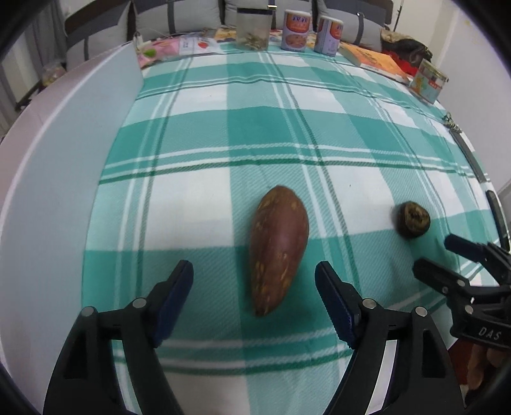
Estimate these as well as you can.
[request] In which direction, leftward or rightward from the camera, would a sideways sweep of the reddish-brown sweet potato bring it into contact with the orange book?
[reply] rightward
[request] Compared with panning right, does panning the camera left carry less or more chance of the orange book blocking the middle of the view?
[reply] less
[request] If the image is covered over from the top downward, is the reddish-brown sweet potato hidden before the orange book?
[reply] no
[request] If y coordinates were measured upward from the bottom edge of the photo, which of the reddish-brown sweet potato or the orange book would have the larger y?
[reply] the orange book
